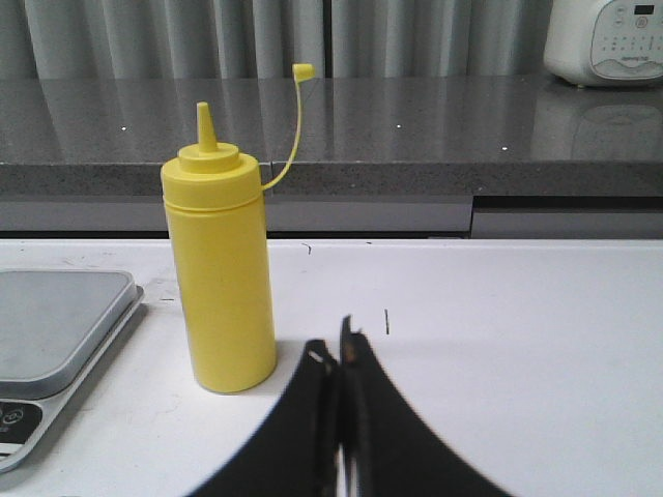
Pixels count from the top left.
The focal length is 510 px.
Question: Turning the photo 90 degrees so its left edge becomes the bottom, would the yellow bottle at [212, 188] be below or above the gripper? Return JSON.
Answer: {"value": "below"}

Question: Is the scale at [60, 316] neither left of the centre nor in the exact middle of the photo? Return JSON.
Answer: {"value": "no"}

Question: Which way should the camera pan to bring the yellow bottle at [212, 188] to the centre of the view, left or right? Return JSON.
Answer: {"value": "left"}

